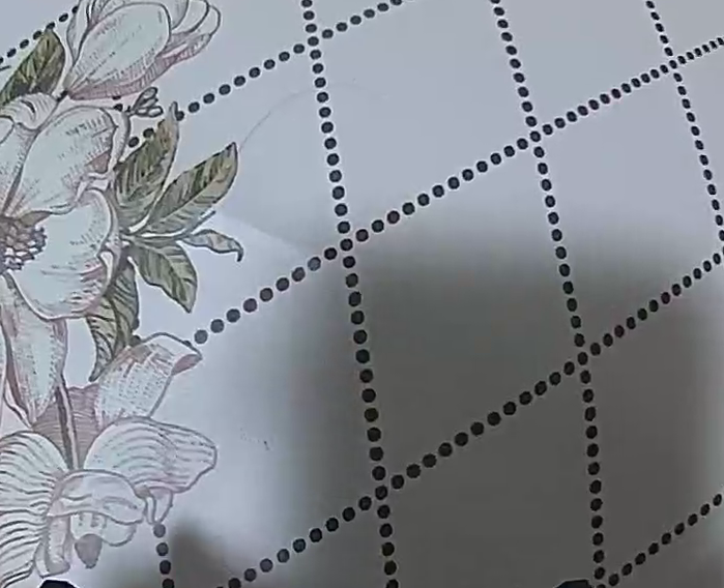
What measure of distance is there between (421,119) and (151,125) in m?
0.076

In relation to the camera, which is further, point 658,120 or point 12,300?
point 658,120

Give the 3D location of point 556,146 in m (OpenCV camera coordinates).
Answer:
(0.057, -0.045, 0.179)

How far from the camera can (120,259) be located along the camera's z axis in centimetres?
16.5

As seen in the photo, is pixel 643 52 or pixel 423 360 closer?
pixel 423 360

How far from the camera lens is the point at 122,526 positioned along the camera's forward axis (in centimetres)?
15.1

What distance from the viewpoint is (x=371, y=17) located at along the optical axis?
0.183 meters

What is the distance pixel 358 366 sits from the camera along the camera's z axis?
163 millimetres

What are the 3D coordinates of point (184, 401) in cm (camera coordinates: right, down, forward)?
(-4.6, 2.7, 15.8)

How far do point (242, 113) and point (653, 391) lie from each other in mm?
140

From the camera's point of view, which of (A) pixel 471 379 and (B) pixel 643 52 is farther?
(B) pixel 643 52

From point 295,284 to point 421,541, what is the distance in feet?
0.246

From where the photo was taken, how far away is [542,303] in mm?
169

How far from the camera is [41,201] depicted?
0.546 ft

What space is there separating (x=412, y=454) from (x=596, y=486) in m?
0.053

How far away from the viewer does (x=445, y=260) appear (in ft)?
0.557

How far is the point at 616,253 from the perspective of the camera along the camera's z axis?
174 millimetres

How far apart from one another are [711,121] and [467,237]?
3.96 inches

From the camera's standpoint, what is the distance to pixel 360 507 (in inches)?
6.14

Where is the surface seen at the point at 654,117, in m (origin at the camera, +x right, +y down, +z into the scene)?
(0.093, -0.060, 0.184)

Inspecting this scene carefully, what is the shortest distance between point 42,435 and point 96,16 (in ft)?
0.433
